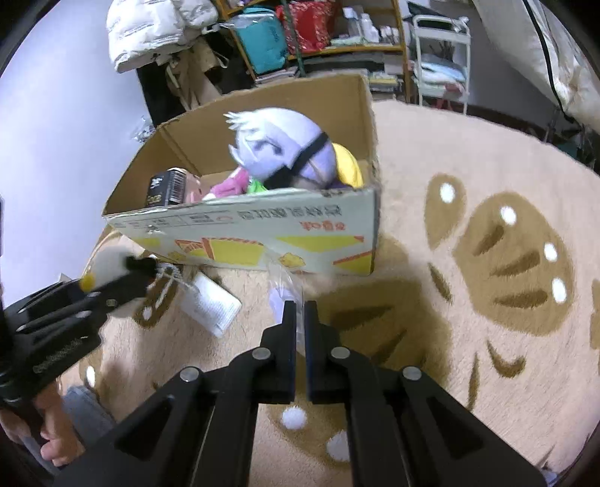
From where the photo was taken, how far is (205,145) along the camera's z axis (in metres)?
0.252

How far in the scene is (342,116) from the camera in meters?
0.197

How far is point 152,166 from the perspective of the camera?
219 millimetres

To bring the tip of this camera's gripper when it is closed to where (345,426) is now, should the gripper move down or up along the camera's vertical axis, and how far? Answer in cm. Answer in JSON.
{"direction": "down", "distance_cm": 10.1}

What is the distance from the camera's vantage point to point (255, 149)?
0.367 feet

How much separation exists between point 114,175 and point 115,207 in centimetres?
108.1

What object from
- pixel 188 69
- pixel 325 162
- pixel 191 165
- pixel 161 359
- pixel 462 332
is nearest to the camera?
pixel 325 162

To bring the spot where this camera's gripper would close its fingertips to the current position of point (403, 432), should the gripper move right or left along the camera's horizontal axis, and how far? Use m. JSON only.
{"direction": "right", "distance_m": 0.031}

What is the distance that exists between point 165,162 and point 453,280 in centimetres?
33.5

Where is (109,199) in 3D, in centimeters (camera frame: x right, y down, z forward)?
(-18.8, -4.9, 16.9)

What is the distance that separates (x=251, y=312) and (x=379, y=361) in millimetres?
120

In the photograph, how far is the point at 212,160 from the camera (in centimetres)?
27.7

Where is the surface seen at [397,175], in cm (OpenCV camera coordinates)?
(11.1, -8.3, 23.7)

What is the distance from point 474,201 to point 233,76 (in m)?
1.176

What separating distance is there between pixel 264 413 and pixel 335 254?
0.475ft

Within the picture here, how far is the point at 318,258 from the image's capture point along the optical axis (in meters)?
0.171

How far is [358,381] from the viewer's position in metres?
0.063

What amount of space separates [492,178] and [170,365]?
1.401ft

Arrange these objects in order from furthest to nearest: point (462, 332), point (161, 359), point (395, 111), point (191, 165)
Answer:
point (395, 111) → point (191, 165) → point (161, 359) → point (462, 332)

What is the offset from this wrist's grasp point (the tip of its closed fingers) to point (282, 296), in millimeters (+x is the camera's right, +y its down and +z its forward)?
(-15, 1, 49)

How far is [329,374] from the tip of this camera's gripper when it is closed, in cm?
5.9

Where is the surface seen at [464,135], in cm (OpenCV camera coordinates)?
(24.5, -16.9, 24.8)

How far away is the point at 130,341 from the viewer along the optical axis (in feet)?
0.737

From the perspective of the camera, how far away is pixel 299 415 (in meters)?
0.151

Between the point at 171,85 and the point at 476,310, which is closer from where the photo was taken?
the point at 476,310

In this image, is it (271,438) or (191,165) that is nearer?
(271,438)

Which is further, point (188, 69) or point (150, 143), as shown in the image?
point (188, 69)
